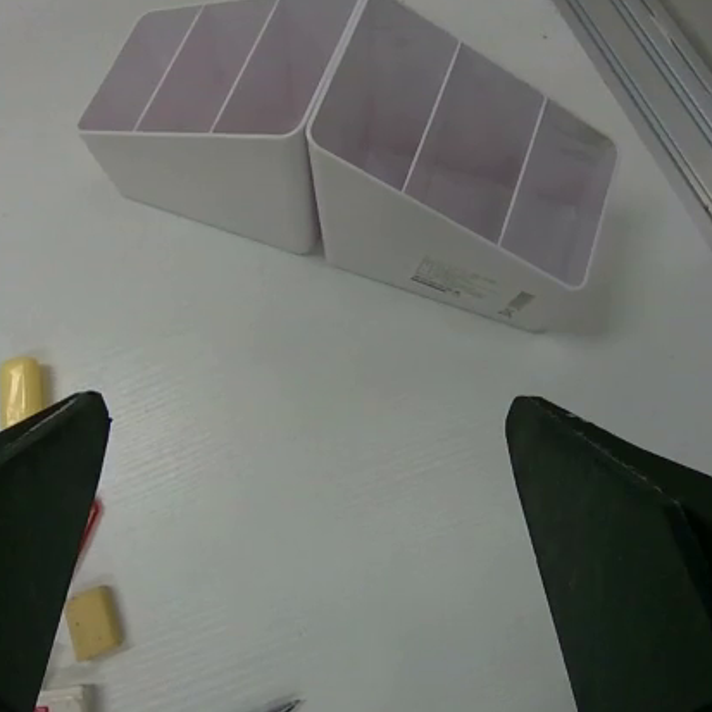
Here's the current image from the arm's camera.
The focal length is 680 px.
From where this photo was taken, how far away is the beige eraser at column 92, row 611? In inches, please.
13.9 in.
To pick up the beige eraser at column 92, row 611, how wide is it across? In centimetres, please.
2.5 cm.
